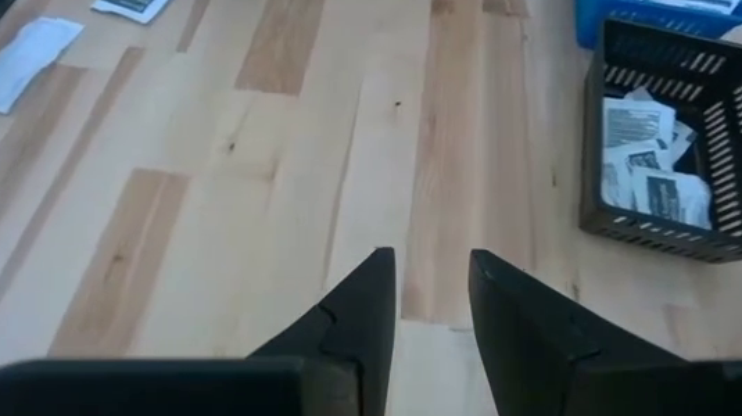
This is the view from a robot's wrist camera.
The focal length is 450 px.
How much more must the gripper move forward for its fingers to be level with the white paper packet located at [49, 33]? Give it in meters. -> Something like 0.248m.
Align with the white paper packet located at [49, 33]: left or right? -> Left for the white paper packet located at [49, 33].
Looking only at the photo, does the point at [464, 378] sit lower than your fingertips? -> Yes.
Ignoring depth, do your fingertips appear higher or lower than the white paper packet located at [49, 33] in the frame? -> The fingertips are lower in the frame.
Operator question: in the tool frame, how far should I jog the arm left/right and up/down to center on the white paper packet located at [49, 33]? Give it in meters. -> Go 0.261m left and 0.049m up.
